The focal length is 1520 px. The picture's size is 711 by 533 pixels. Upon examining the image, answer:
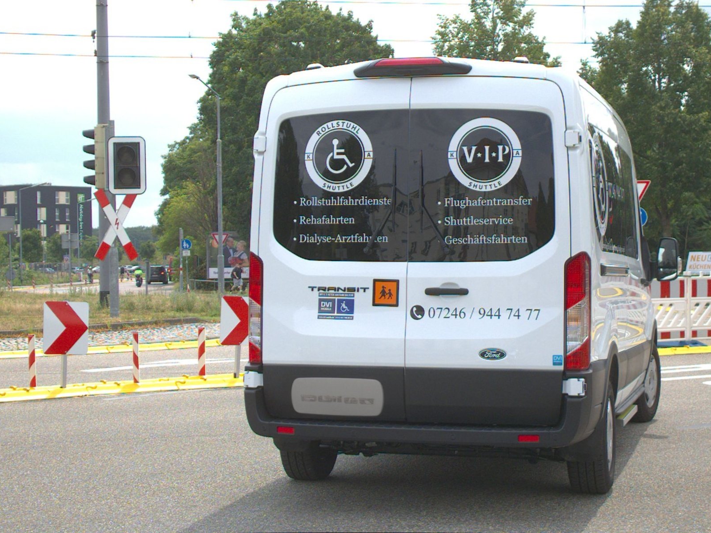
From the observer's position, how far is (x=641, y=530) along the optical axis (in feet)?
26.4

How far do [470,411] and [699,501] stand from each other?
5.95 feet

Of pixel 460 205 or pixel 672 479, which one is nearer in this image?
pixel 460 205

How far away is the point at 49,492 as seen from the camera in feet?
29.5

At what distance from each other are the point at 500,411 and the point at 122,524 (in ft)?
6.78

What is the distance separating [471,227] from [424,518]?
1.63 m

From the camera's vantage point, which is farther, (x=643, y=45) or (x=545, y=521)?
(x=643, y=45)

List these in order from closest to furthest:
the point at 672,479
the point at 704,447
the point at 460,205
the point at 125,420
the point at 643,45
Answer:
1. the point at 460,205
2. the point at 672,479
3. the point at 704,447
4. the point at 125,420
5. the point at 643,45

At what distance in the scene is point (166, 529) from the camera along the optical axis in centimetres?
789

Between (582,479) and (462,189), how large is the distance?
6.05 feet

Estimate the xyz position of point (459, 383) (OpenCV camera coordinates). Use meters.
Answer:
(0.54, 0.61, 7.94)

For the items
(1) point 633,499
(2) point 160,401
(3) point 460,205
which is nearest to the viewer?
(3) point 460,205

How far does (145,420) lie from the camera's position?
12502 mm

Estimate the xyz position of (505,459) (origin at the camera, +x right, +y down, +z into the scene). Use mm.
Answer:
(886, 1135, 9001)

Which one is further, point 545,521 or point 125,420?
point 125,420

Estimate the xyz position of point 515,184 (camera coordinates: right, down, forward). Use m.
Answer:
(0.83, -0.43, 7.93)

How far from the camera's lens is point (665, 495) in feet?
29.9

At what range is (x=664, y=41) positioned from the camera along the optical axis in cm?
5614

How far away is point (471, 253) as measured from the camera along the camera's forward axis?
7983 millimetres

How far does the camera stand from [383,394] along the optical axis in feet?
26.5

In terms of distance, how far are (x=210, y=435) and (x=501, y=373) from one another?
410 cm

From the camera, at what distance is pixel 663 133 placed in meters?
56.1

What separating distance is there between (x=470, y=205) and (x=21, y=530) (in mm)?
2848
